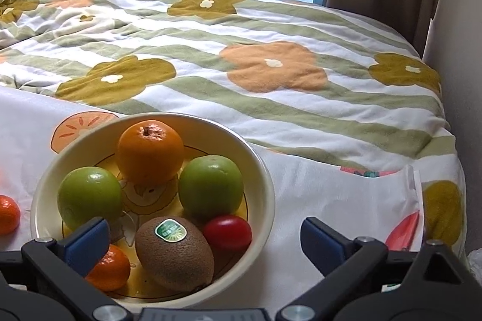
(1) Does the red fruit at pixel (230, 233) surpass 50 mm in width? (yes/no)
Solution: no
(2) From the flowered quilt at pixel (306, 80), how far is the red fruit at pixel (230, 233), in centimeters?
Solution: about 62.1 cm
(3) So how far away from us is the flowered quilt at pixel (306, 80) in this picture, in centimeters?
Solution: about 75.0 cm
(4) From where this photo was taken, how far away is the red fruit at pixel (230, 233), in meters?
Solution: about 0.221 m
